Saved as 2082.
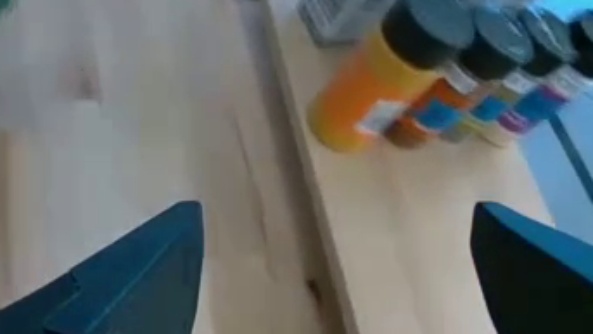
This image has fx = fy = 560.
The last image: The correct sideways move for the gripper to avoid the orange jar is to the left.
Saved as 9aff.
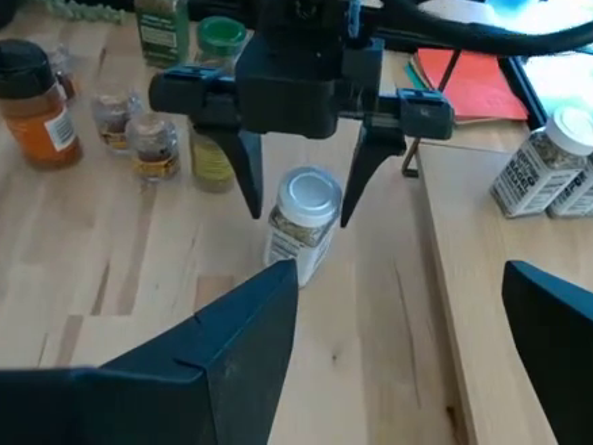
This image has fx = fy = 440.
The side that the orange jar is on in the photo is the left.
